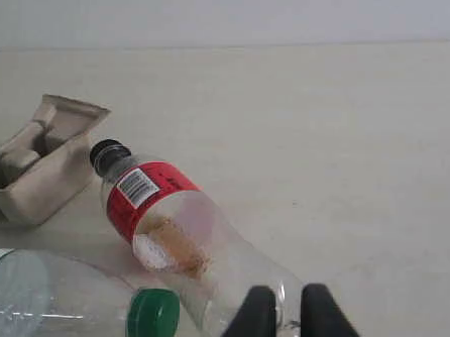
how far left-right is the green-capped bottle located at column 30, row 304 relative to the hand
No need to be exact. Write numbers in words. One hundred forty-five millimetres to the left
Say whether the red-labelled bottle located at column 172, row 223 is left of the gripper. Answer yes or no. Yes
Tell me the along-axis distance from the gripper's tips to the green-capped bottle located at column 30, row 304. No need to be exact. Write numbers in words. One hundred forty-three millimetres
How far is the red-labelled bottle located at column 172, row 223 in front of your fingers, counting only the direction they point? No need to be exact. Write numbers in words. One hundred ninety millimetres
